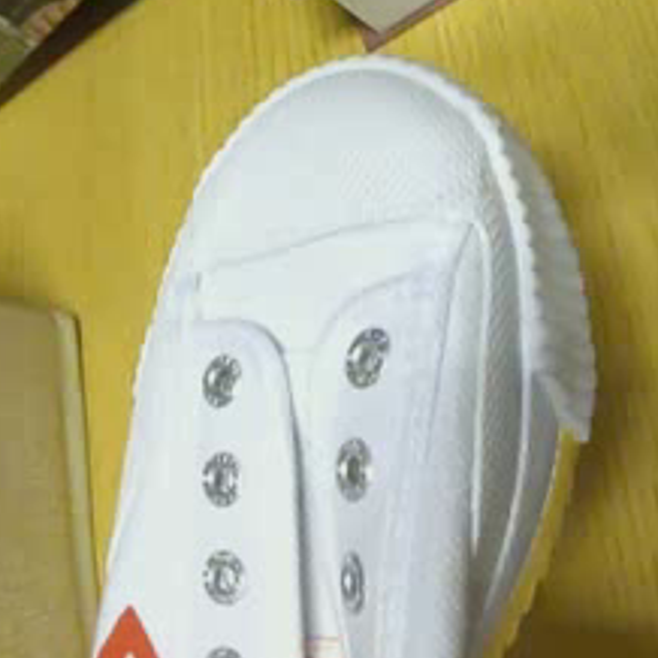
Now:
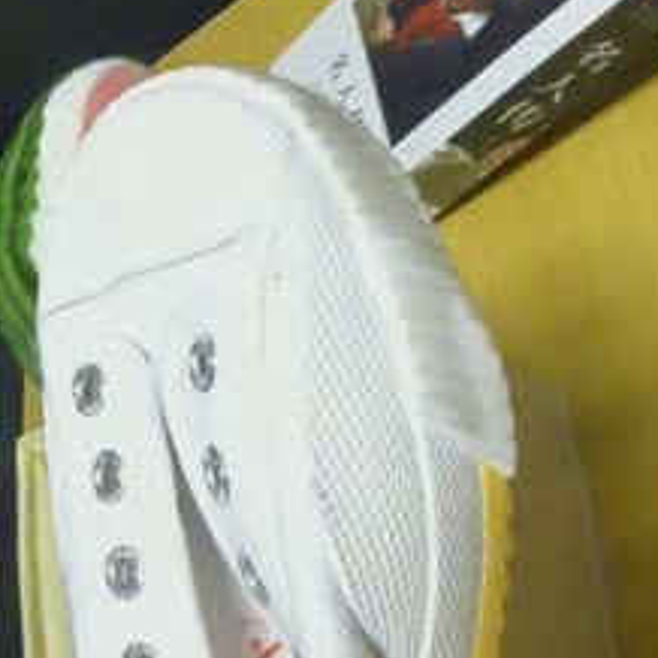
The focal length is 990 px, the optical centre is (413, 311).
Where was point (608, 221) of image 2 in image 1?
[156, 107]
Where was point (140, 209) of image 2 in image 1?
moved
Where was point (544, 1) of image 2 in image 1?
out of view
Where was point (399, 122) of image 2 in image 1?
out of view
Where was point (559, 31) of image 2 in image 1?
out of view
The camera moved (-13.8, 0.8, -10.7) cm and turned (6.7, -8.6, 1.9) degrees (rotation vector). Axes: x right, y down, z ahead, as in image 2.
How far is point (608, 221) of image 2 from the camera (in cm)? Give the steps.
Same point in image 1: (156, 107)
Lens distortion: too large to triangulate
Estimated depth ≈ 47.5 cm
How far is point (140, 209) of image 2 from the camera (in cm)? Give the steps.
Same point in image 1: it moved, so can't triangulate
Estimated depth ≈ 16.4 cm
